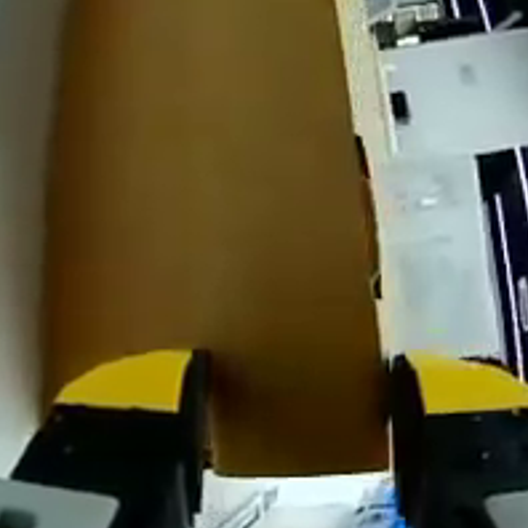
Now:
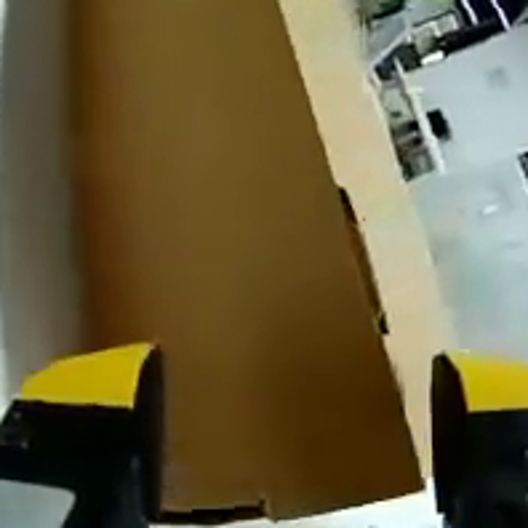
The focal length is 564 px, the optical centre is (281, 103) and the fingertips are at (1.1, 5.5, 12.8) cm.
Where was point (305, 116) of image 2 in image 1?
[339, 78]
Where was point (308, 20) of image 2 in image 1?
out of view
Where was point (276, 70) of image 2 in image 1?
[318, 27]
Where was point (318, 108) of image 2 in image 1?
[350, 72]
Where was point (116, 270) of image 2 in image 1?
[88, 215]
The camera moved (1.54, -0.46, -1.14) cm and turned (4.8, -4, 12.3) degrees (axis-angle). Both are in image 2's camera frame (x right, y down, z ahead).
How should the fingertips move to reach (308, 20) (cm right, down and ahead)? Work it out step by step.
In image 1: out of view, so can't triangulate
Estimated depth ≈ 20.9 cm
Right of the camera = (x − centre x) × depth / focal length = (308 − 281) × 20.9 / 564 = 1.0 cm
Down from the camera = (y − centre y) × depth / focal length = (20 − 103) × 20.9 / 564 = -3.1 cm
Offset = (right, down, depth) − fingertips = (1.0, -3.1, 20.9) − (1.1, 5.5, 12.8) = (-0.1, -8.6, 8.1) cm
Between the fingers? no
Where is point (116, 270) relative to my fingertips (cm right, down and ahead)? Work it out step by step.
In image 1: (88, 215)
Lens distortion: too large to triangulate
Estimated depth ≈ 16.8 cm
Right of the camera ≈ -5.2 cm
Down from the camera ≈ 5.3 cm
Offset = (right, down, depth) − fingertips = (-5.2, 5.3, 16.8) − (1.1, 5.5, 12.8) = (-6.3, -0.2, 4.0) cm
Between the fingers? no
